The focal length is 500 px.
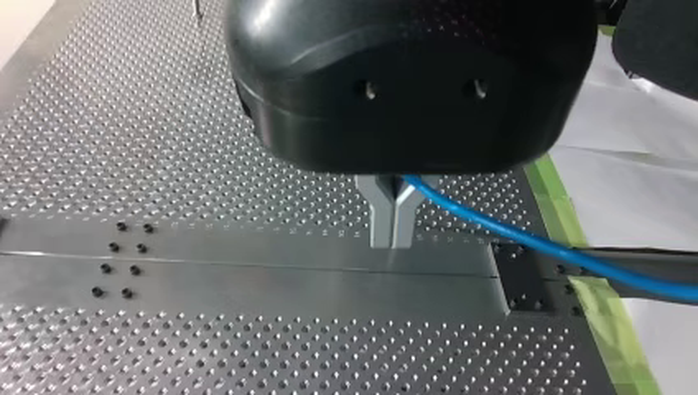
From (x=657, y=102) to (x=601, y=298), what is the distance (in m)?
0.56

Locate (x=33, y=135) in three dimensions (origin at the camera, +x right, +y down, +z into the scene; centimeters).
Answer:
(-42.9, -10.4, 67.1)

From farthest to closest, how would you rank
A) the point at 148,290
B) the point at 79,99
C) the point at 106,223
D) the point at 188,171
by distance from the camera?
the point at 79,99 > the point at 188,171 > the point at 106,223 > the point at 148,290

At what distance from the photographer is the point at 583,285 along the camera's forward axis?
23.85 inches

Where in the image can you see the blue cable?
(529,242)

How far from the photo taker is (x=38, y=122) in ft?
2.26

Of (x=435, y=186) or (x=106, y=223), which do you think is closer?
(x=106, y=223)

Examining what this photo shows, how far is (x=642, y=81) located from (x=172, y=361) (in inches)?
39.98

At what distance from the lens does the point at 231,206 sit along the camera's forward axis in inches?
24.72

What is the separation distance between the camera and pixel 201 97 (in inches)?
30.27

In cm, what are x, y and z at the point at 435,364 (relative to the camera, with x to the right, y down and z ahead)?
(8.3, 15.6, 51.5)

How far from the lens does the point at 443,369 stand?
0.51 meters

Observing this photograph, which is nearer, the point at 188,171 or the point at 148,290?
the point at 148,290

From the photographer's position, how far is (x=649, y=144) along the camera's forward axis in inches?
32.88

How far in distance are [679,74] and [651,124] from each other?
6.65 inches

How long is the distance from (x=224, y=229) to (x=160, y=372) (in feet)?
0.60

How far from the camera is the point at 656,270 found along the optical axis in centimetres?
65.1

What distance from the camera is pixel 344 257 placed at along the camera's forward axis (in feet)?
1.95
